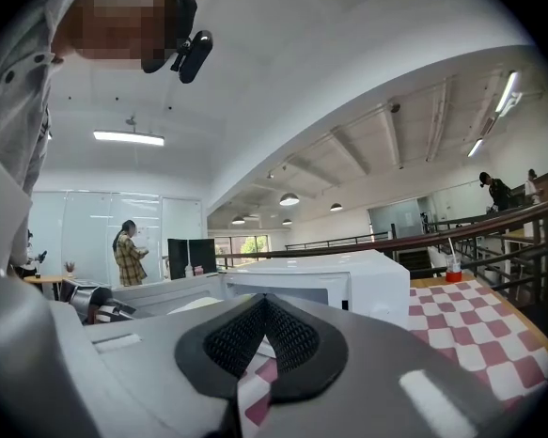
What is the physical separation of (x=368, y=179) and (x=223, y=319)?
18.432ft

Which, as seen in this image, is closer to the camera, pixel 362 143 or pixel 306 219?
pixel 362 143

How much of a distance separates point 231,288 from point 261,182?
13.483 feet

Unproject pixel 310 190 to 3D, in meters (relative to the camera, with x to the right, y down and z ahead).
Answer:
(1.401, -1.093, 5.315)

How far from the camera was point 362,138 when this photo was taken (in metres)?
3.061

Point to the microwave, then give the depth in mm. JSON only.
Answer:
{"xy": [341, 280], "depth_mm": 242}

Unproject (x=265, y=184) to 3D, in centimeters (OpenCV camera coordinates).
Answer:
(-25.9, -107.1, 436.3)

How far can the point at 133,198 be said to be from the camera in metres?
2.227

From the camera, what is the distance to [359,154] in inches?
143.82

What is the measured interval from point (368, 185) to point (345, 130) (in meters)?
2.382

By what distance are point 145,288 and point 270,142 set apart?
6.175ft

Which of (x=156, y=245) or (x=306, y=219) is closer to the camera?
(x=156, y=245)

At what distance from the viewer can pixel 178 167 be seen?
9.488 feet

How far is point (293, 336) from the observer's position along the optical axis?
71 mm

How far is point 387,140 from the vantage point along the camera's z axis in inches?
116.38

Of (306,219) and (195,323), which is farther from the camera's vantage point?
(306,219)

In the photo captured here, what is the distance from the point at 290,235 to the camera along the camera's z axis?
17.339ft

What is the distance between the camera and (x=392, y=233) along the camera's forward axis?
3735 mm
